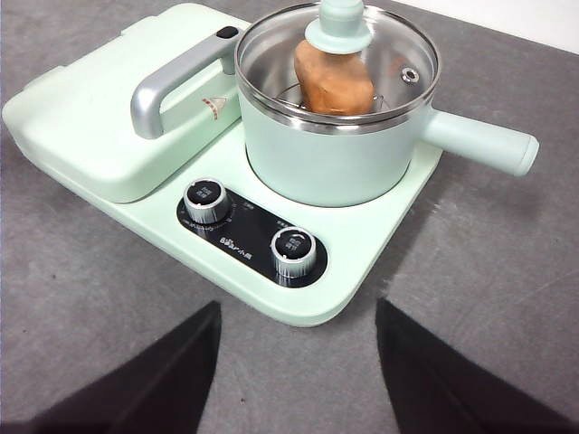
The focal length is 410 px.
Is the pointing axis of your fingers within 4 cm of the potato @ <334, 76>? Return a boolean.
false
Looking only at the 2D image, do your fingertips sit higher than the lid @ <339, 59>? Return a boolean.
False.
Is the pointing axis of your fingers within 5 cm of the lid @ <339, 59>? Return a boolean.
false
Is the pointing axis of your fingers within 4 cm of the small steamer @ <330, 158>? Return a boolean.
true
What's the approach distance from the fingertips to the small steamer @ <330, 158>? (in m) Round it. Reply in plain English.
Projected onto the approach axis, the distance from the fingertips to the small steamer @ <330, 158> comes to 0.19 m.
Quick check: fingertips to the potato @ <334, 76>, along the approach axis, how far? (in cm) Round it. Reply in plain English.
The fingertips would draw even with the potato @ <334, 76> after a forward move of 23 cm.
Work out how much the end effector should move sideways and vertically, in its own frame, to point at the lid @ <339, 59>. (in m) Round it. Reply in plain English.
The alignment correction needed for the lid @ <339, 59> in the tool frame is 0.03 m right and 0.07 m up.
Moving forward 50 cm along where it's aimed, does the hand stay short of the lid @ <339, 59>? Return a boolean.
false
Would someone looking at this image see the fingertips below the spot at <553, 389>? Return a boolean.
False.
